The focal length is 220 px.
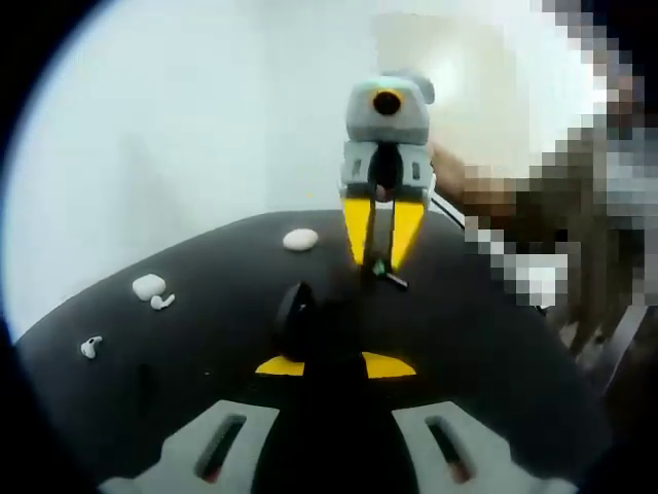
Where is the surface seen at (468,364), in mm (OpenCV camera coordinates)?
(79, 67, 99)

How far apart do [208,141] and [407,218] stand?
67.0cm

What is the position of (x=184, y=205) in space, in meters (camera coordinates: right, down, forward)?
(-0.424, -0.131, 0.492)

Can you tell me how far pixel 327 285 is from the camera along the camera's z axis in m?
0.218

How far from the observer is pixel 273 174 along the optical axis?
81.6 cm

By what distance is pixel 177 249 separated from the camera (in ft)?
1.341

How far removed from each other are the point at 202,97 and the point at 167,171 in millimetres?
265

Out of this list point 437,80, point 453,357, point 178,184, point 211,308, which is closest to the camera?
point 453,357

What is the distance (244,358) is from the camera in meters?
0.121

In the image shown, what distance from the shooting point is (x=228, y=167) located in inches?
24.75

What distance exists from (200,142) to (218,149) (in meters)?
0.077

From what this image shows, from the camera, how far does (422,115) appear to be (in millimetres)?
147

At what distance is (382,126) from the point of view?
16.3 centimetres

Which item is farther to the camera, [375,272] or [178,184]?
[178,184]

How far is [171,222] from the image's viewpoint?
457 mm

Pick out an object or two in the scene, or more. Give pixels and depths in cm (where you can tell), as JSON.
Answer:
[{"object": "black table", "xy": [494, 350], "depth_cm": 10.3}, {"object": "open black charging case", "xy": [308, 314]}, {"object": "small black earphone", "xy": [384, 273], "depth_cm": 12.5}, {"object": "closed white oval case", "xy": [300, 239], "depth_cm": 34.2}, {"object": "white earphone", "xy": [161, 302], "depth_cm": 17.6}]

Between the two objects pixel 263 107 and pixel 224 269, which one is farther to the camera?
pixel 263 107

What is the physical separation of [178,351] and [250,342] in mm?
61
